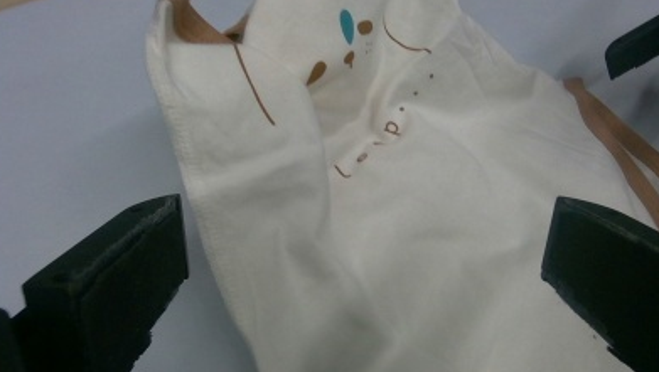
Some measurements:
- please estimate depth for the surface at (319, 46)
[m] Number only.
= 0.170
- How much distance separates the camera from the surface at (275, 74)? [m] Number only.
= 0.154
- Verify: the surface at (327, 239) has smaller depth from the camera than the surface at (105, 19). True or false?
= True.
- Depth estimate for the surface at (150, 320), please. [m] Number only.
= 0.071
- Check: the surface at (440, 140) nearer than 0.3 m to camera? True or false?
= True.
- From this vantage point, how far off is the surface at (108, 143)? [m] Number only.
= 0.202
